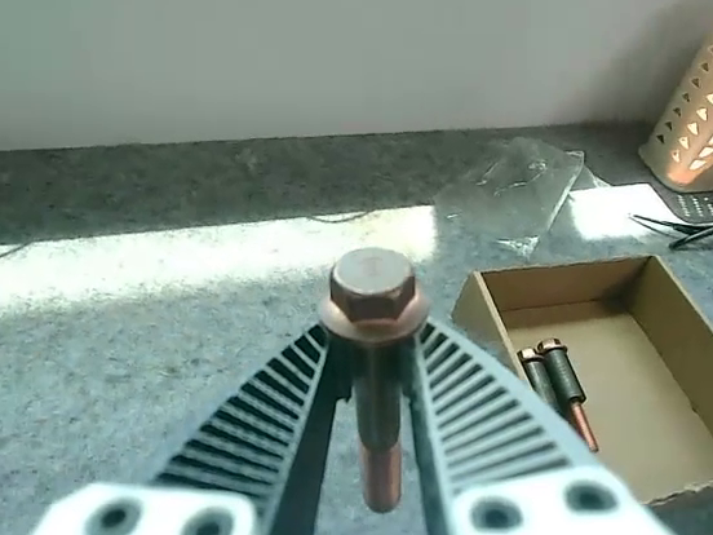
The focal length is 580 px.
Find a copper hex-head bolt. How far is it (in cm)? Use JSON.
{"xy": [567, 387], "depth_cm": 36.7}
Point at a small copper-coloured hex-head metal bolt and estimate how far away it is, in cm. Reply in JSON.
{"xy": [375, 306], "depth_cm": 11.0}
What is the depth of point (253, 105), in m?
0.491
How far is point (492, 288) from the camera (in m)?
0.396
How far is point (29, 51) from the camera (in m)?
0.403
